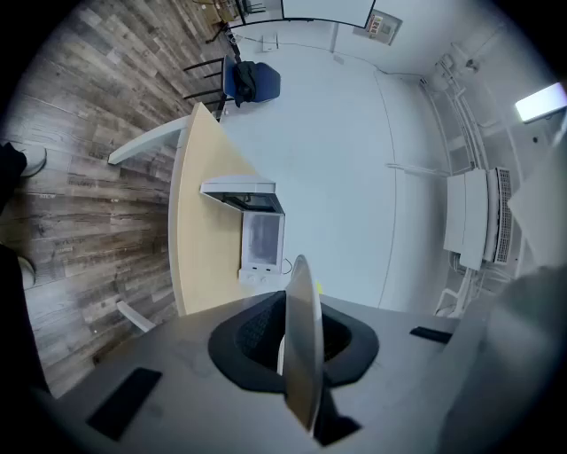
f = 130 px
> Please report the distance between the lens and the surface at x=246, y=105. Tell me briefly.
Seen from the camera, the surface at x=246, y=105 lies at a depth of 116.7 centimeters.
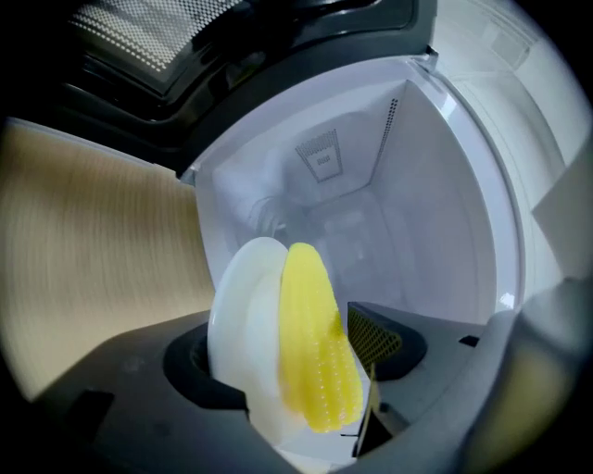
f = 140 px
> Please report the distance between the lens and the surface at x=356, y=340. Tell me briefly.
Seen from the camera, the surface at x=356, y=340 lies at a depth of 7.2 centimeters.
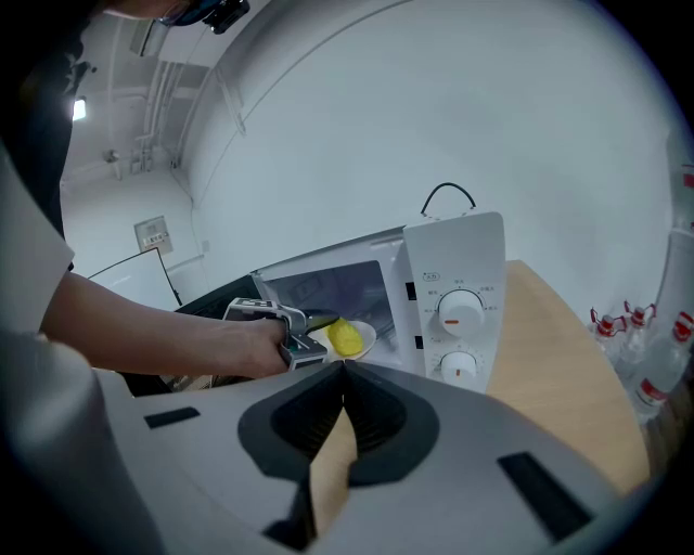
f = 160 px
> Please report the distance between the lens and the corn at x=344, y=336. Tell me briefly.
Seen from the camera, the corn at x=344, y=336 lies at a depth of 27.1 centimeters.
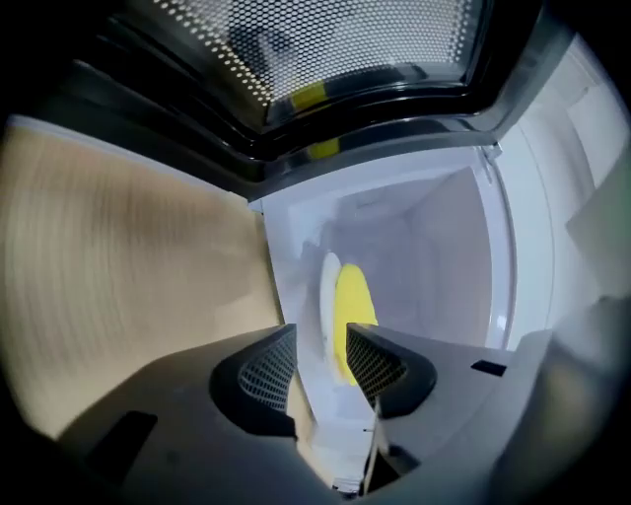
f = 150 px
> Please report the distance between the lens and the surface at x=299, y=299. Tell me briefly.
Seen from the camera, the surface at x=299, y=299 lies at a depth of 14.4 centimeters.
